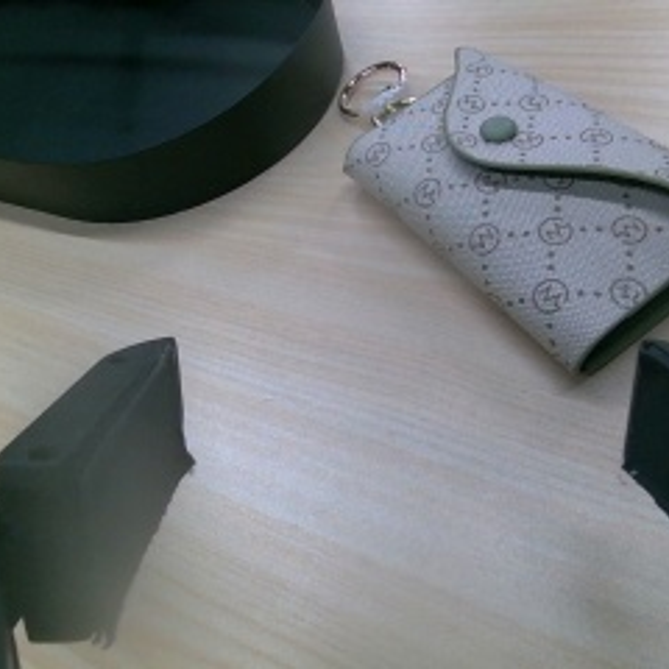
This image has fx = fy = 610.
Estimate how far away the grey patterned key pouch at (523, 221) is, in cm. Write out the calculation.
True size ≈ 5.9 cm
Edge pixels: (472, 280), (613, 121)
Size in pixels = √((613 - 472)² + (280 - 121)²) = 213 px
Depth = focal length · true size / size in pixels = 610 · 5.9 / 213 = 16.9 cm
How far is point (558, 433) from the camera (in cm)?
14.9
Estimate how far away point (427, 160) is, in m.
0.18
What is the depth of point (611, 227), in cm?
15.3
